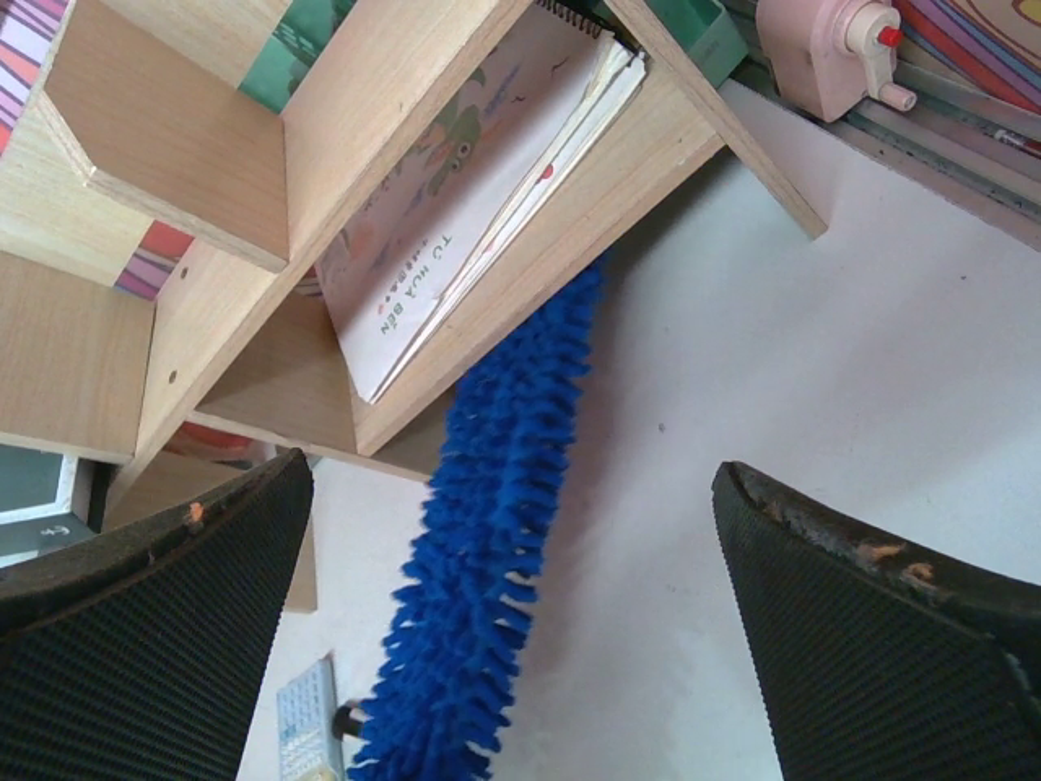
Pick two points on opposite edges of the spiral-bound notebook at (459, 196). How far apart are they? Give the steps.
True size: about 27.8 cm
Opposite edges: (339, 341), (599, 28)
Size in pixels = sqrt((599 - 339)^2 + (341 - 28)^2) = 407 px
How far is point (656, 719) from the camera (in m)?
0.379
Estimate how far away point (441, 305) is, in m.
0.425
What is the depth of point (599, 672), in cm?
41.4
